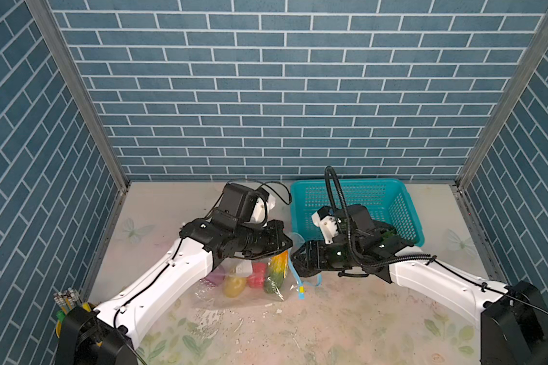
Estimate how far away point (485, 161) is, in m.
1.162
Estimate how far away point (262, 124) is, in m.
1.089
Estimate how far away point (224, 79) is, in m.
0.974
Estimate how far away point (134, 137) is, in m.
1.129
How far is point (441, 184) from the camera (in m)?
1.268
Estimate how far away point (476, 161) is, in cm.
119.0
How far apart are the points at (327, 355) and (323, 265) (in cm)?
24.7
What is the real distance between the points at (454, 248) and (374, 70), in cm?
57.2
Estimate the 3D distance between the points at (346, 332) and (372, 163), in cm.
58.1
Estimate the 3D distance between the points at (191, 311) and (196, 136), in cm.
53.3
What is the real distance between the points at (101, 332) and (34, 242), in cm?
49.9
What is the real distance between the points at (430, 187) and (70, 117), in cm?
113.6
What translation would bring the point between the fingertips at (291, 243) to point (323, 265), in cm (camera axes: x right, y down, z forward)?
6.8, 4.5, -3.1
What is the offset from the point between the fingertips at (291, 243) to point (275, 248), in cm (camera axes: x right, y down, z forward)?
-3.5, 0.1, -10.5
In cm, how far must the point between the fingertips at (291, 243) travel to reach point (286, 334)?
25.2
